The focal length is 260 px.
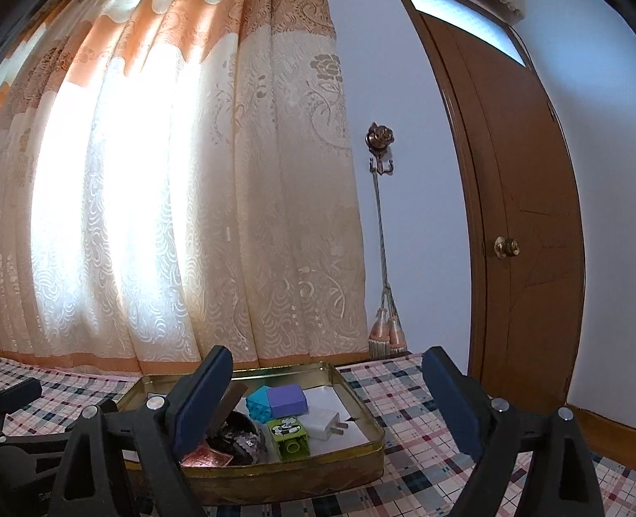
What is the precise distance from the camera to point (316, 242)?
441 mm

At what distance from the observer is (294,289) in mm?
432

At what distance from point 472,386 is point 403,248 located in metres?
0.498

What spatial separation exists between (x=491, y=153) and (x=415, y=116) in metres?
0.284

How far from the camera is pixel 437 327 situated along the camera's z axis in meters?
0.567

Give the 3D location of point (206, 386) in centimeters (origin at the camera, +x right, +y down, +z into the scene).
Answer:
(-4.0, 4.5, 7.9)

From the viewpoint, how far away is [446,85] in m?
0.609

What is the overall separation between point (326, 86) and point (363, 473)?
576 millimetres

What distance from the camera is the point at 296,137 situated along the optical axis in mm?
420

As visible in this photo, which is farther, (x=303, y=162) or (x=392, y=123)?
(x=392, y=123)

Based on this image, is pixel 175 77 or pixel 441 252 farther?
pixel 441 252

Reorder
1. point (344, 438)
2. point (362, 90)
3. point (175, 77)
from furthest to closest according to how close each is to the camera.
point (362, 90)
point (175, 77)
point (344, 438)

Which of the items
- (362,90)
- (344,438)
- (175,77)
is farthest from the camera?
(362,90)

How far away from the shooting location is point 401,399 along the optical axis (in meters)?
0.308

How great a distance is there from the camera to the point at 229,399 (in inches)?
9.56

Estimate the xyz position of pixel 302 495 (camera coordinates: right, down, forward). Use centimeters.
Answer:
(-1.5, 19.5, 15.0)

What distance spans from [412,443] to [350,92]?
0.682 meters

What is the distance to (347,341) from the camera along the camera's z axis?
1.525ft

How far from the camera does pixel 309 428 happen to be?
229mm

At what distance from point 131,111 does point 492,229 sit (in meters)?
0.927

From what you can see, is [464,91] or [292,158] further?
[464,91]

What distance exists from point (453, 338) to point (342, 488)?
0.533 m

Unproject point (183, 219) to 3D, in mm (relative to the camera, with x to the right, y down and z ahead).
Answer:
(-237, -71, 415)
